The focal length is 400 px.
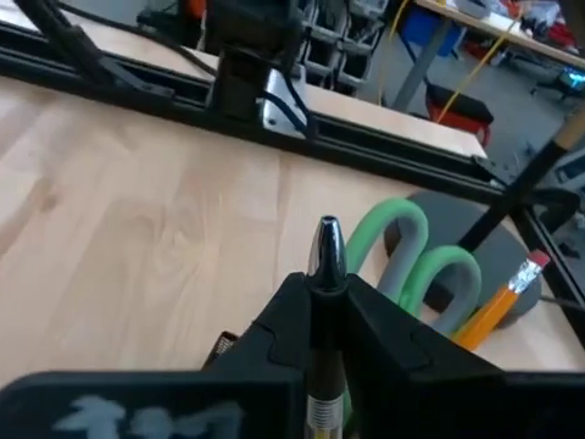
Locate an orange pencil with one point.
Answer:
(502, 299)

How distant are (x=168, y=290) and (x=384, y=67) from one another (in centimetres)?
279.1

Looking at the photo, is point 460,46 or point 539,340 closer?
point 539,340

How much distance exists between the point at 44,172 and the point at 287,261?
211 millimetres

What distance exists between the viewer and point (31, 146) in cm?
32.9

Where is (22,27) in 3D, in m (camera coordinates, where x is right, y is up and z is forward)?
(-0.289, 0.206, 0.413)

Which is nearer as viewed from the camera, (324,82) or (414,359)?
(414,359)

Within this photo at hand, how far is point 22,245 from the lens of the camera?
0.868 feet

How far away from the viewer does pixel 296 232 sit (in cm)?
35.8

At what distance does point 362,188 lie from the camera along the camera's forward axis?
0.44 metres

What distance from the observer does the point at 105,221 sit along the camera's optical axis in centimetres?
30.1

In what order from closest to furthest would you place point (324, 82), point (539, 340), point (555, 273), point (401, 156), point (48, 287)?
point (48, 287)
point (539, 340)
point (555, 273)
point (401, 156)
point (324, 82)

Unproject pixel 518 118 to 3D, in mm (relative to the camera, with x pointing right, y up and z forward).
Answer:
(1819, 810, 3190)

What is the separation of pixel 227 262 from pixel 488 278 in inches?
9.05

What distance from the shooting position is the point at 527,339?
351mm

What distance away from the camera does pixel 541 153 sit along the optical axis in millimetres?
309

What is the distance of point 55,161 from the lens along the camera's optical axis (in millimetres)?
327

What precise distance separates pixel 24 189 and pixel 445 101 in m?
2.14
